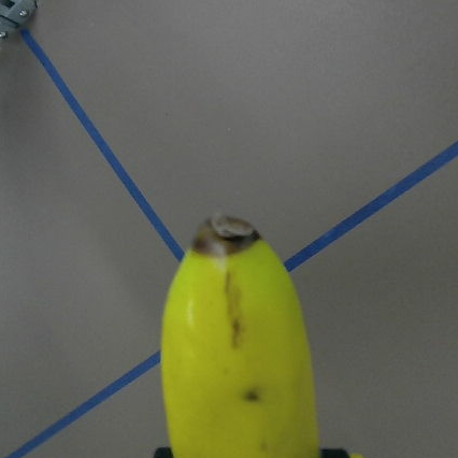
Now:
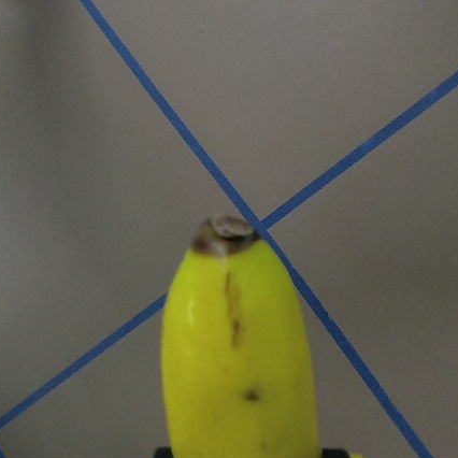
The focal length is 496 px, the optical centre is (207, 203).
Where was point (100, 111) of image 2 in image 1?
[68, 186]
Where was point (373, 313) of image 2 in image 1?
[330, 404]
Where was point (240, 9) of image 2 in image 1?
[203, 93]
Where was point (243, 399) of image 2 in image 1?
moved
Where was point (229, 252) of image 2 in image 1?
moved
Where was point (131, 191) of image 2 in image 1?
[97, 268]
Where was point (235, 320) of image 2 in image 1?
moved
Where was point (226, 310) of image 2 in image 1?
moved
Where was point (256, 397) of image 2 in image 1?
moved
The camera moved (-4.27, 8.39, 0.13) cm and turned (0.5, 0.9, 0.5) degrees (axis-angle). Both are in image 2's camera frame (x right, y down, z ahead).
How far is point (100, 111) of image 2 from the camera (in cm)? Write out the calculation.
Match in image 1: (68, 186)
Lens distortion: small
With the camera's turn undone = (68, 186) rotated by (-0.5, -0.9, -0.5) degrees = (59, 192)
Parallax in y = 192 - 111 = 81 px
Pixels from centre = 192 - 203 = -11 px
Depth = (focal length * move down - pixels from centre * move ahead) / parallax = (496 * 8.39 - (-11) * 0.13) / 81 = (4161.44 - (-1.43)) / 81 = 4162.87 / 81 = 51.4 cm
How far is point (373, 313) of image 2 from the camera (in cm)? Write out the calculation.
Match in image 1: (330, 404)
Lens distortion: small
With the camera's turn undone = (330, 404) rotated by (-0.5, -0.9, -0.5) degrees = (324, 407)
Parallax in y = 407 - 313 = 94 px
Pixels from centre = 407 - 203 = 204 px
Depth = (focal length * move down - pixels from centre * move ahead) / parallax = (496 * 8.39 - 204 * 0.13) / 94 = (4161.44 - 26.52) / 94 = 4134.92 / 94 = 44.0 cm
